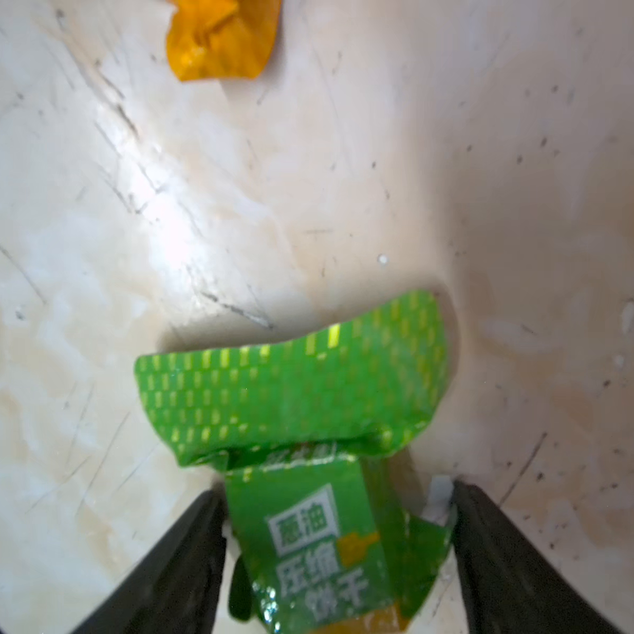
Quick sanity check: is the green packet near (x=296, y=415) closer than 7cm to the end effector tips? yes
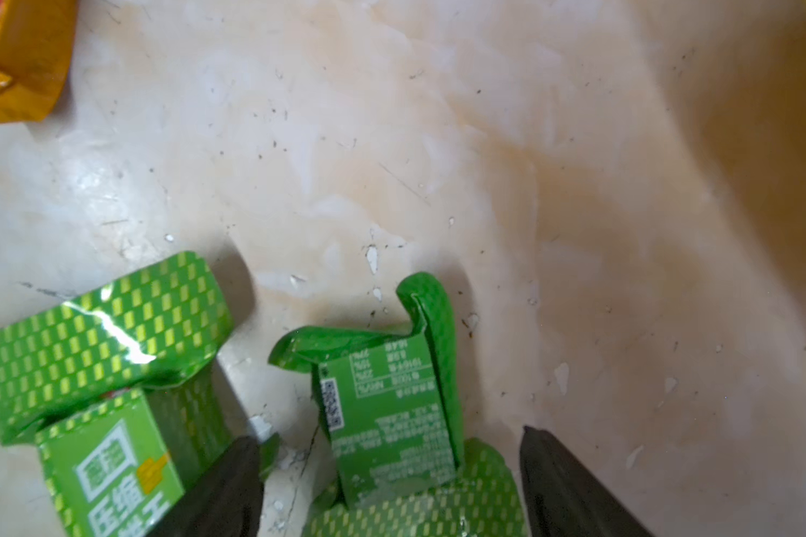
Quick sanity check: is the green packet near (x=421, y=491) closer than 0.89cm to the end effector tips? no
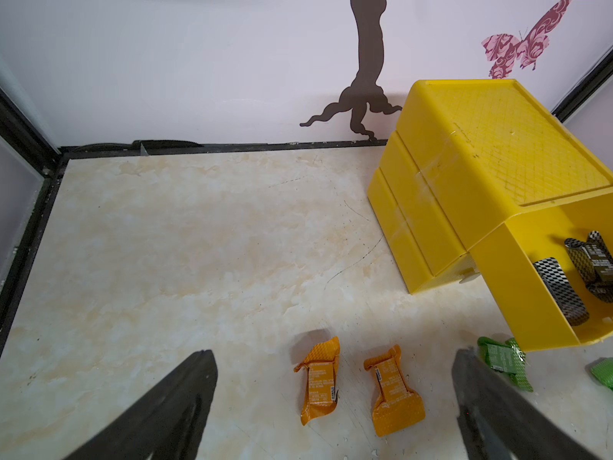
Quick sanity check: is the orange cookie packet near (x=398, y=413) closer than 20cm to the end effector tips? no
